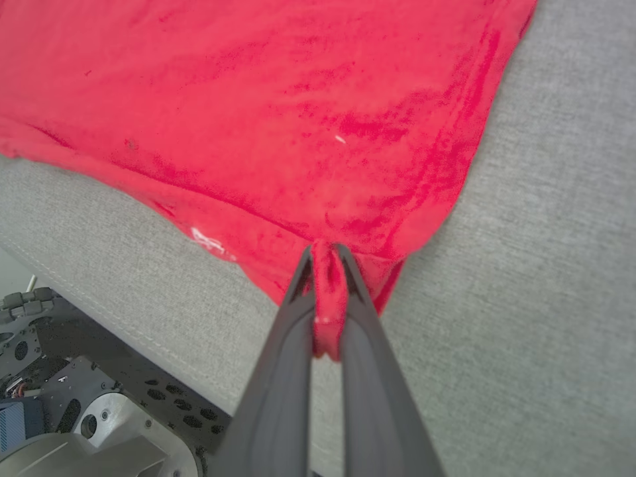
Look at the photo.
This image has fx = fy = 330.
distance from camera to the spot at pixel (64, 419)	40 cm
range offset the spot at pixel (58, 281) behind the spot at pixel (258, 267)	5 cm
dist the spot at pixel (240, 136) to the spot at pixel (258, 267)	7 cm
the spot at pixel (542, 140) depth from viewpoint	13 cm
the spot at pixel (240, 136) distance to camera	16 cm
